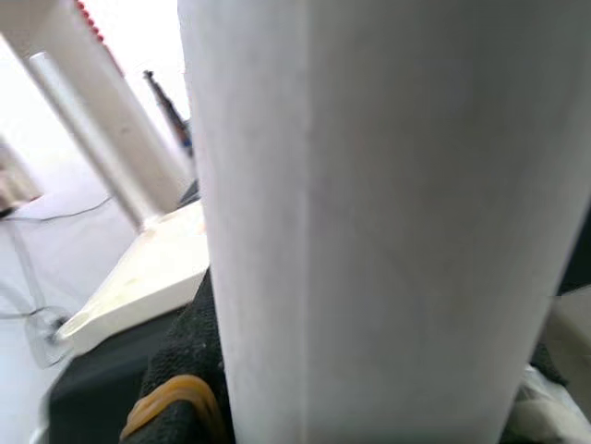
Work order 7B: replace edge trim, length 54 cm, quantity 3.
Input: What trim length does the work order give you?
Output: The work order gives a trim length of 54 cm.
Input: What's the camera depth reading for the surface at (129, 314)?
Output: approx. 41.1 centimeters
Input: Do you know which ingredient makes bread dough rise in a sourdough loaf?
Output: A sourdough starter
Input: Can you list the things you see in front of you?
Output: I can see a big pale grey column-like object, a cream-coloured panel, dark fabric with an orange-brown band, some thin cables, and a row of small red dots.
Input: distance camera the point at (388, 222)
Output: approx. 4.5 centimeters
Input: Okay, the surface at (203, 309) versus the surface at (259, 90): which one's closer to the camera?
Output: the surface at (259, 90)
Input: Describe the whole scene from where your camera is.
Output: A smooth, pale grey object fills most of the view and blocks much of what lies behind it. To its left are a cream-coloured panel, some dark textured material with an orange-brown band, and thin cables on a pale surface. The background is bright and blurry.
